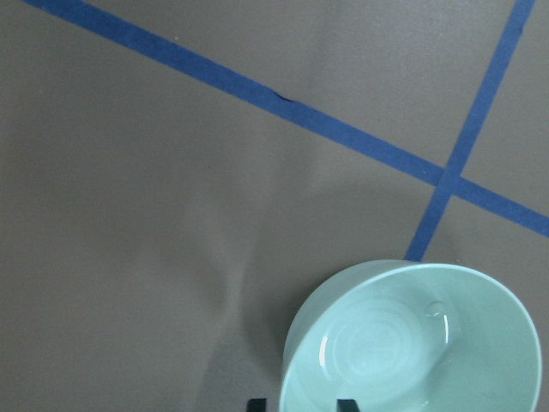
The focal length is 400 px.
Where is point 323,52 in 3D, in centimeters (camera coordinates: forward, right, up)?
(18.2, 2.3, 7.1)

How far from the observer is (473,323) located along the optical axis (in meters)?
0.196

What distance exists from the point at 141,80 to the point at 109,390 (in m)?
0.146

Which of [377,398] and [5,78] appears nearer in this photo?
[5,78]

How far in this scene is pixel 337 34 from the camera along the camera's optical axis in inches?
7.15

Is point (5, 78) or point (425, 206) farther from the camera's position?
point (425, 206)

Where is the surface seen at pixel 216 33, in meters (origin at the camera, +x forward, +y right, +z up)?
(0.174, -0.025, 0.076)

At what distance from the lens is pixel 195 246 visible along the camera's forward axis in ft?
0.613

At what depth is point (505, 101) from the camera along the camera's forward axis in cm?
19.9

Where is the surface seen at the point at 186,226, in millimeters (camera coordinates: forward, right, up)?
(185, -41, -9)

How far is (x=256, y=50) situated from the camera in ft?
0.582

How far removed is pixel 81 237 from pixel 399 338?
0.538 ft

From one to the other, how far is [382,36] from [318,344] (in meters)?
0.151

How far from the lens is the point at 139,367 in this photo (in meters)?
0.192

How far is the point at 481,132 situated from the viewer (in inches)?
7.87

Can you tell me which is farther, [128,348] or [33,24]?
[128,348]

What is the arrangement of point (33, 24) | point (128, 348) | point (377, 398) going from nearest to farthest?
point (33, 24), point (128, 348), point (377, 398)

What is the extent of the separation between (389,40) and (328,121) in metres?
0.047

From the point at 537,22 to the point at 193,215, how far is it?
193 millimetres

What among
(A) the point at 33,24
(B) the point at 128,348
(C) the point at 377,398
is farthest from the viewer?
(C) the point at 377,398

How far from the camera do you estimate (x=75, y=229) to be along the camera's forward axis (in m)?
0.178

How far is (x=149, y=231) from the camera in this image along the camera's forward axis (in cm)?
18.3

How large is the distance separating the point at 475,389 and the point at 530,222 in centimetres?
9.2
